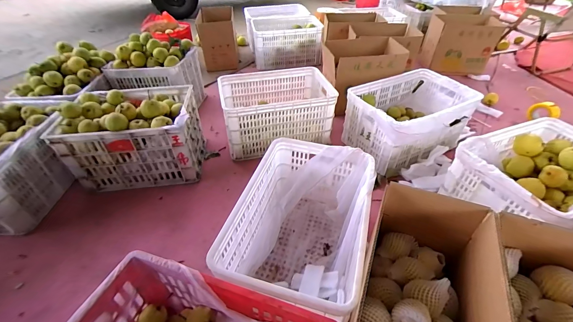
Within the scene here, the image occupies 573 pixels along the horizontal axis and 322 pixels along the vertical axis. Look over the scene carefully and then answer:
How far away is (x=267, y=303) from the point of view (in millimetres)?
557

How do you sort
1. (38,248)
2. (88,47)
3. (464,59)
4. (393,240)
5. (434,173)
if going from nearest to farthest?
(393,240) < (38,248) < (434,173) < (88,47) < (464,59)

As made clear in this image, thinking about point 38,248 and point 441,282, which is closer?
point 441,282

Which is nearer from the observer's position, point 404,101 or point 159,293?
point 159,293

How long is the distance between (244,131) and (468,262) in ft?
3.06

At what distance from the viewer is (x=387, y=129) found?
110.7cm

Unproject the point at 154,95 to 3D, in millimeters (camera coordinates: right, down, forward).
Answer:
(-576, -287, 1197)

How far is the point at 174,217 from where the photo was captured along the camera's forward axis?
1.09 meters

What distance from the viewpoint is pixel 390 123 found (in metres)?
1.08

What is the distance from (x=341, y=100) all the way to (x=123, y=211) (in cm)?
117.0

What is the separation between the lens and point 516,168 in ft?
3.45

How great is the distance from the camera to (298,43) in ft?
6.65

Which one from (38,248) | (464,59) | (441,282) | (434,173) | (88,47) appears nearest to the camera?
(441,282)

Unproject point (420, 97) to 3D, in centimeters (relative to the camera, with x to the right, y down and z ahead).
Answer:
(71.5, -34.3, 146.6)

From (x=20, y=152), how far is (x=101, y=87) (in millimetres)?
491

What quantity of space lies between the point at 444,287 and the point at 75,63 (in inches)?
67.66

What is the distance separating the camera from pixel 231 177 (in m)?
1.22

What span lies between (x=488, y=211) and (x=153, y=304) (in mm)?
861

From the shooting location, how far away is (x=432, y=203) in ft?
2.30

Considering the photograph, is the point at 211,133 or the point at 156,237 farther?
the point at 211,133

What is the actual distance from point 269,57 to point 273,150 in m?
1.32

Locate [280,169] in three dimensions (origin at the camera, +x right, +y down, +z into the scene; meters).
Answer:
(-0.022, 0.032, 1.072)

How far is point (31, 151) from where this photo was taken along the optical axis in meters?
1.06
